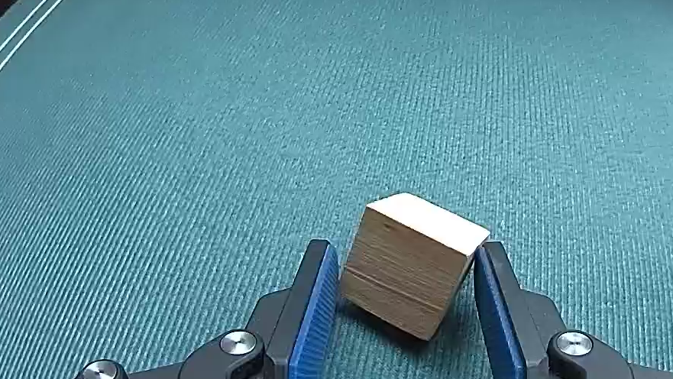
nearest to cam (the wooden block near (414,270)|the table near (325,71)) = wooden block
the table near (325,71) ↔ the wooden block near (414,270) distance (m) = 0.103
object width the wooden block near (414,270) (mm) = 30
